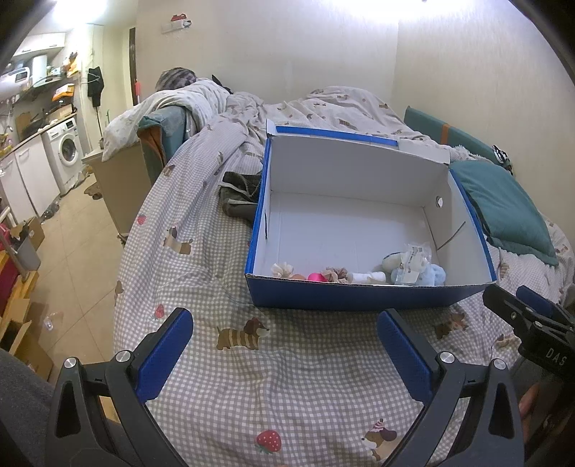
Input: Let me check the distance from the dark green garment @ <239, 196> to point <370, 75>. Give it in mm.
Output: Just about 1759 mm.
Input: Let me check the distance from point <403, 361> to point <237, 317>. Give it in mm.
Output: Just about 224 mm.
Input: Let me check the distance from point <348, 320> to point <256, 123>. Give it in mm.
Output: Just about 1036 mm.
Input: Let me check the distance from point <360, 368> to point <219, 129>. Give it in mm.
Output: Just about 758 mm.
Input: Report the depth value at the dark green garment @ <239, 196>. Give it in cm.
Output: The camera is 44.3 cm from the dark green garment @ <239, 196>.
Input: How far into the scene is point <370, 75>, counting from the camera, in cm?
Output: It's about 133.3 cm away.
